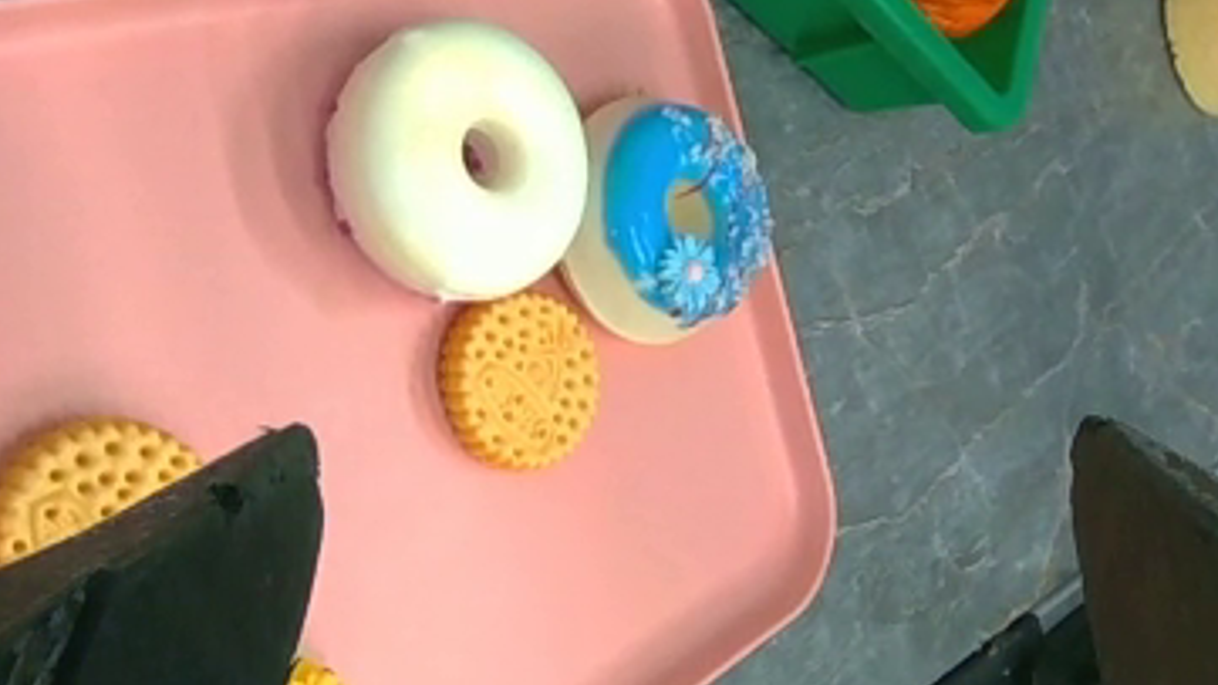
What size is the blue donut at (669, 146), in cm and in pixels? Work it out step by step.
Physical size ~ 6.0 cm
Opposite edges: (688, 109), (688, 325)
Apparent size = 325 - 109 = 216 px
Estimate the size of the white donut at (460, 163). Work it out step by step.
Physical size ~ 6.6 cm
Opposite edges: (458, 21), (458, 298)
Apparent size = 298 - 21 = 277 px
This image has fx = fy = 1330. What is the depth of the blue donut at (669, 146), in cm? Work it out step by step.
Depth = focal length * physical size / apparent size = 1330 * 6.0 / 216 = 36.9 cm
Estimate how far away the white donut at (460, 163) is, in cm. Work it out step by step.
Depth = focal length * physical size / apparent size = 1330 * 6.6 / 277 = 31.7 cm
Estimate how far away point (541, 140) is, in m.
0.330
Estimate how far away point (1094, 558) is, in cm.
14.0
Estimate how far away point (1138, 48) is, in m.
0.653
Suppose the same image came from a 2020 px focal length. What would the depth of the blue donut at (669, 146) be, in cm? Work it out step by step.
Depth = focal length * physical size / apparent size = 2020 * 6.0 / 216 = 56.1 cm
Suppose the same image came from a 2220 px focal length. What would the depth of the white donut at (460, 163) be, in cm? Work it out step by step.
Depth = focal length * physical size / apparent size = 2220 * 6.6 / 277 = 52.9 cm
